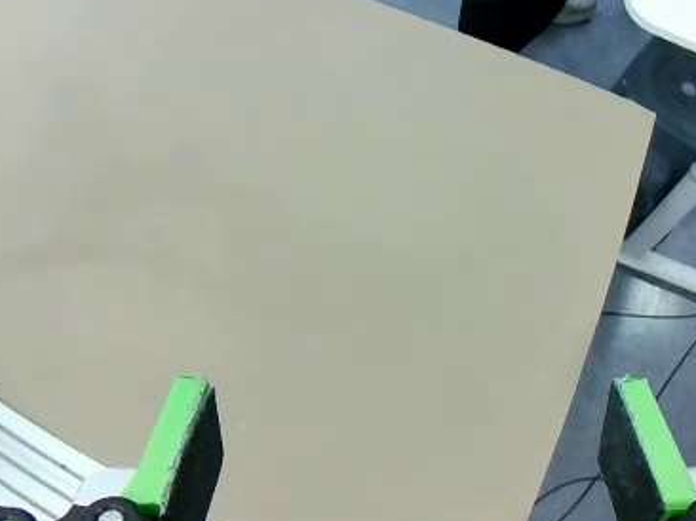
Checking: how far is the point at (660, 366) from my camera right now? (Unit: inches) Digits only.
59.7
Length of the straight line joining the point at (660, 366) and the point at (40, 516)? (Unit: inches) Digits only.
53.5
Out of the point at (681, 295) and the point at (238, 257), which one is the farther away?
point at (681, 295)
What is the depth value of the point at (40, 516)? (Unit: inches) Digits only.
28.5
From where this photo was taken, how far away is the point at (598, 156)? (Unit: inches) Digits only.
28.3
